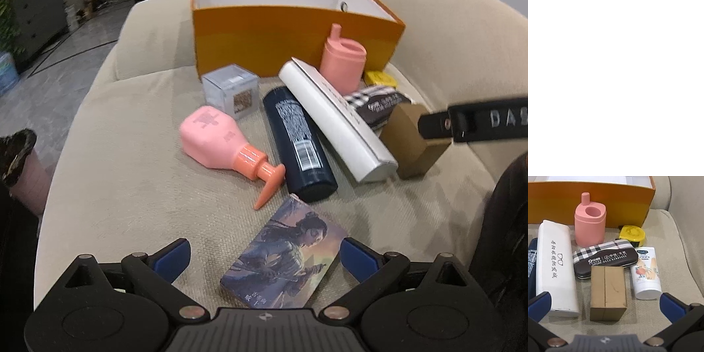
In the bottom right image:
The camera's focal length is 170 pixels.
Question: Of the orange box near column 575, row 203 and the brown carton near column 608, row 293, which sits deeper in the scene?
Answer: The orange box is more distant.

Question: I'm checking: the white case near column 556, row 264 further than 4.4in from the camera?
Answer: yes

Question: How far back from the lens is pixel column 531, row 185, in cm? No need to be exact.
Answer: Somewhere near 23cm.

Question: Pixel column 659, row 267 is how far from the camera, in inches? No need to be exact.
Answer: Estimated at 12in.

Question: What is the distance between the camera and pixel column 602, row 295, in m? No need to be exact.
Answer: 0.19m or so.

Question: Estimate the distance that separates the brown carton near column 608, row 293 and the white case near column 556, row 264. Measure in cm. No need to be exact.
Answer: Estimated: 8cm.

